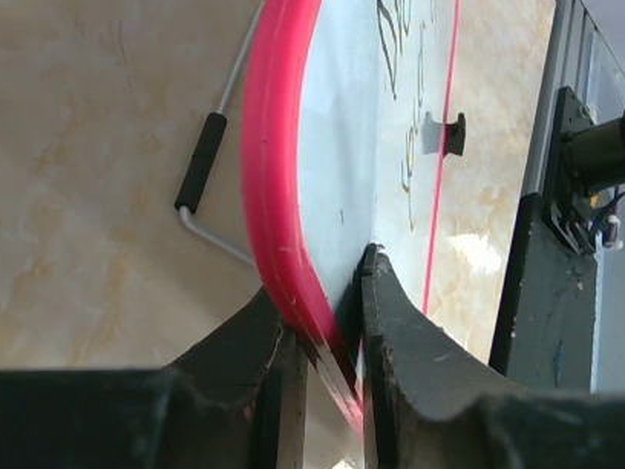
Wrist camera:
Depth reading at pixel (74, 66)? Use a full sentence.

Pixel (74, 66) is at a depth of 9.6 inches.

Depth reading at pixel (232, 52)? Use a full sentence.

Pixel (232, 52) is at a depth of 12.1 inches.

Depth reading at pixel (526, 63)? Use a full sentence.

Pixel (526, 63) is at a depth of 23.2 inches.

Depth reading at pixel (334, 348)? Use a full sentence.

Pixel (334, 348) is at a depth of 4.2 inches.

Depth reading at pixel (494, 259)? Use a full sentence.

Pixel (494, 259) is at a depth of 18.0 inches.

Depth reading at pixel (360, 13)? Use a full sentence.

Pixel (360, 13) is at a depth of 4.6 inches.

Is pixel (316, 409) less than 30 inches from the camera?

Yes

